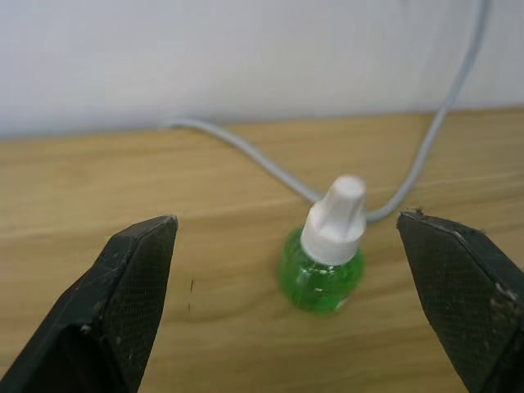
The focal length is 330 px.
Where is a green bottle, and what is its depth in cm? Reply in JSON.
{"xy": [322, 259], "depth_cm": 15.0}
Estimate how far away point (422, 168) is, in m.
0.273
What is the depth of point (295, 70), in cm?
29.1
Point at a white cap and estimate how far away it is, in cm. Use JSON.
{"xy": [333, 229], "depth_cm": 13.9}
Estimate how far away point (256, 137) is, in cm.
29.7
